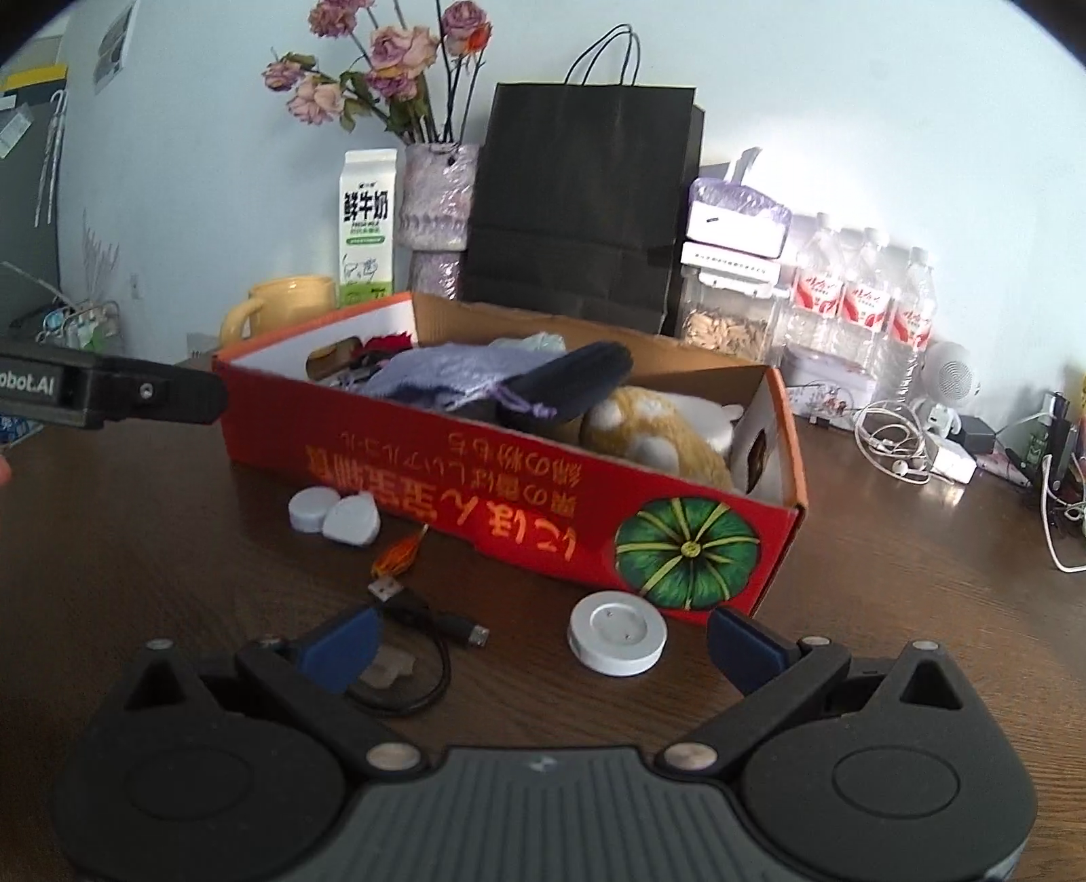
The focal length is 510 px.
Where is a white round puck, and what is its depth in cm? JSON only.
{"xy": [616, 632], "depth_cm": 20.0}
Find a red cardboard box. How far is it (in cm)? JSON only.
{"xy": [560, 509], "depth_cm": 21.1}
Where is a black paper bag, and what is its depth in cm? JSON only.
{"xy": [586, 173], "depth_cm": 49.1}
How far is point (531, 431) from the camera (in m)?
0.234
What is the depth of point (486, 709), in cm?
17.2
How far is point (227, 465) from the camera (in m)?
0.289
